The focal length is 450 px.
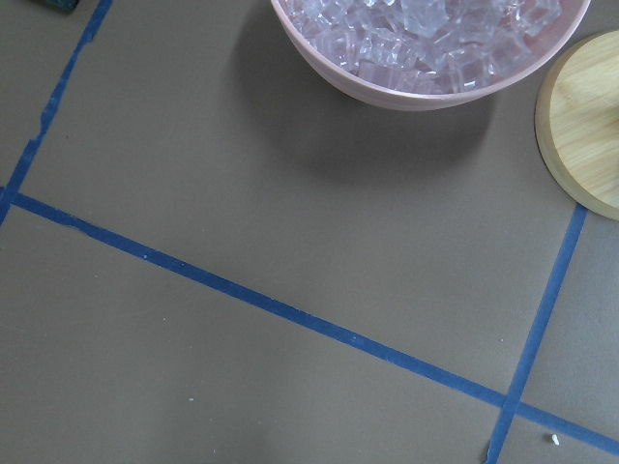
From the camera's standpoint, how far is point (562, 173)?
1.091 ft

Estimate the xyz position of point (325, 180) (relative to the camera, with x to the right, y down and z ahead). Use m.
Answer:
(0.011, -0.038, 0.336)

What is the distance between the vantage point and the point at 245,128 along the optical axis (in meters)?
0.339

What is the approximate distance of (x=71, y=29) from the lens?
13.56 inches

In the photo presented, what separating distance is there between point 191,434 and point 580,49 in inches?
15.90

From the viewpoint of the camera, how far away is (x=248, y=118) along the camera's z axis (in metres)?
0.340

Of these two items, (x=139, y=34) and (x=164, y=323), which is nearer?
(x=164, y=323)

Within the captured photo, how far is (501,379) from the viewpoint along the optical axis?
324 millimetres

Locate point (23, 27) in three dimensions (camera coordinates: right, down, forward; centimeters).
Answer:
(-22.2, -15.7, 34.4)

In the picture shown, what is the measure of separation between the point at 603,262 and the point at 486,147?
122mm

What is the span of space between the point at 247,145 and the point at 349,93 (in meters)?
0.093

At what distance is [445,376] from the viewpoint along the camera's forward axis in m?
0.324

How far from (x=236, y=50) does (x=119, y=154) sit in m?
0.119

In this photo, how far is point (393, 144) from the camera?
13.38 inches

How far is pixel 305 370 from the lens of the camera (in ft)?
1.058

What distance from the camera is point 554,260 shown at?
334 mm

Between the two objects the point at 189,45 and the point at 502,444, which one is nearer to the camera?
the point at 502,444

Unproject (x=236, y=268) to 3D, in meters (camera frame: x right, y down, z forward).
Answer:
(-0.055, 0.028, 0.329)

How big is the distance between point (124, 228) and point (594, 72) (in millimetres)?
370

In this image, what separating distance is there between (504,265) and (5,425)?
37.8cm
